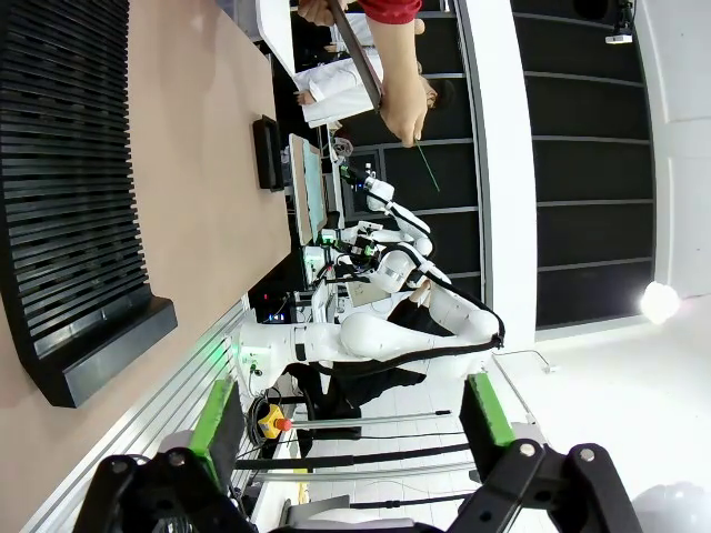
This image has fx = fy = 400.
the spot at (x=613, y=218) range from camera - 4.90 meters
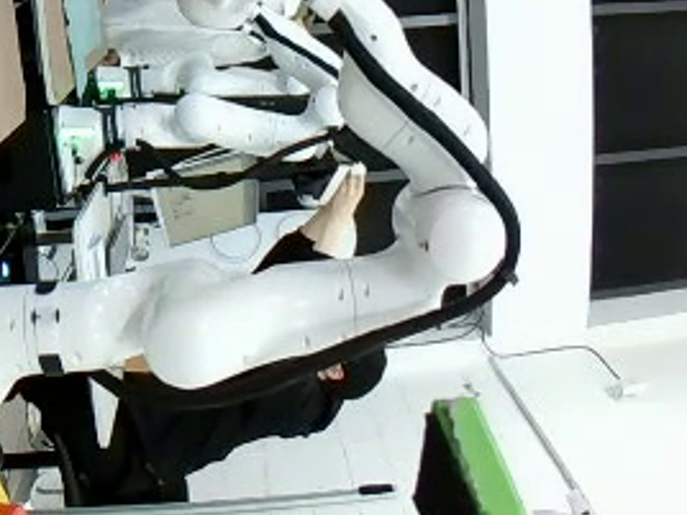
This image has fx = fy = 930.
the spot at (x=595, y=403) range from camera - 4.92 meters
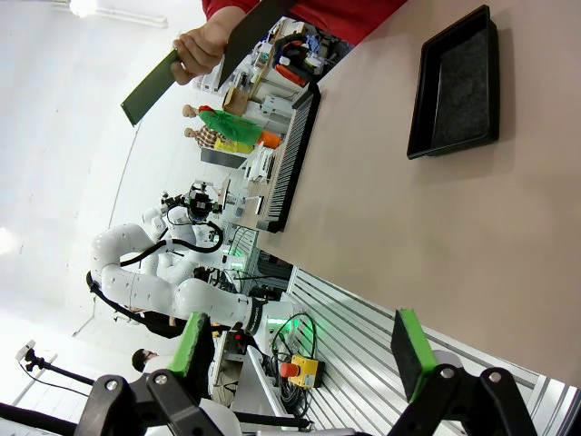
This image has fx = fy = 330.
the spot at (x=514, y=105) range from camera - 0.27 meters
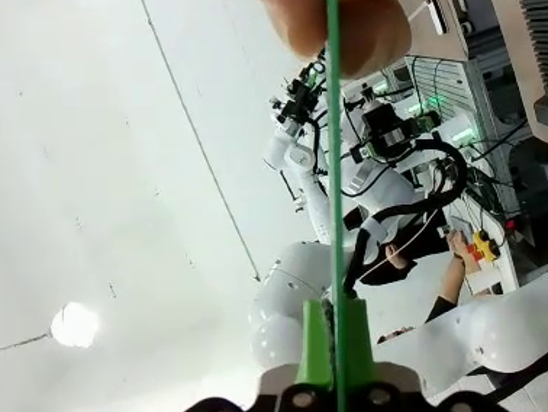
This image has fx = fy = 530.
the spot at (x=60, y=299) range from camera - 5.70 meters
